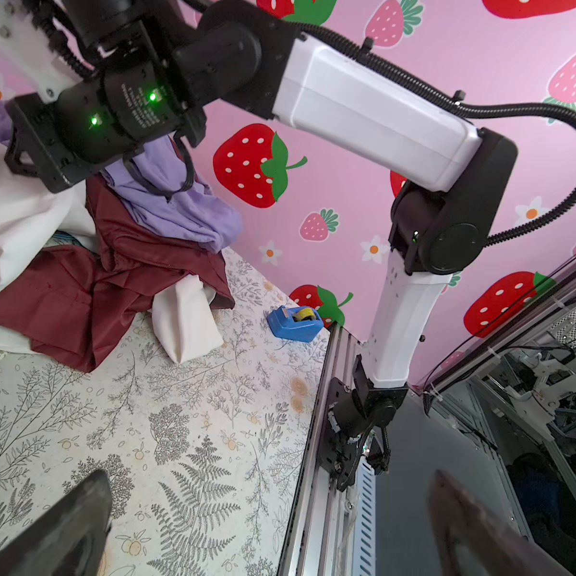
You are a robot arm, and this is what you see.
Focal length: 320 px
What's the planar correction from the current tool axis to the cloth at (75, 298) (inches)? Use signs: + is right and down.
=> (-9.3, 3.4)
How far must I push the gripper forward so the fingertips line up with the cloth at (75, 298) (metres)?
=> 0.293
